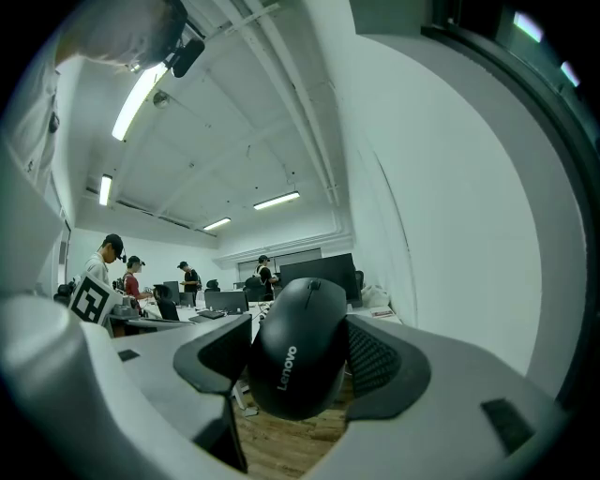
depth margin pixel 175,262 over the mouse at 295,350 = 355 cm.
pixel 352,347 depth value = 8 cm.
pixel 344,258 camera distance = 103 cm.
